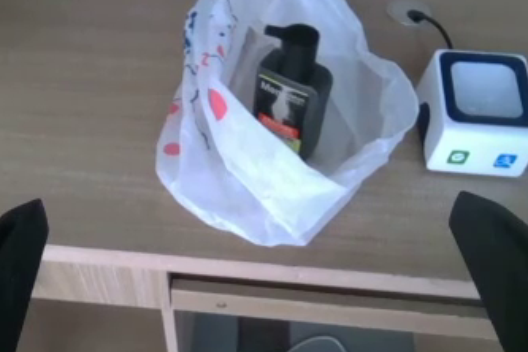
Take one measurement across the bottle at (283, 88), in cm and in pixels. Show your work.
True size ≈ 6.3 cm
Edges: (255, 83), (327, 96)
Size in the image = √((327 − 255)² + (96 − 83)²) = 73 px
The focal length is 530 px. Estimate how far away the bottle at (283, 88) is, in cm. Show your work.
Depth = focal length × true size / size in the image = 530 × 6.3 / 73 = 45.7 cm
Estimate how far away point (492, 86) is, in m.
0.492
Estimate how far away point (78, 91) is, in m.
0.574
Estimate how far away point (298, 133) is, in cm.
47.6
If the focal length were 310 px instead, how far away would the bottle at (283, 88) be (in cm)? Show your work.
Depth = focal length × true size / size in the image = 310 × 6.3 / 73 = 26.8 cm
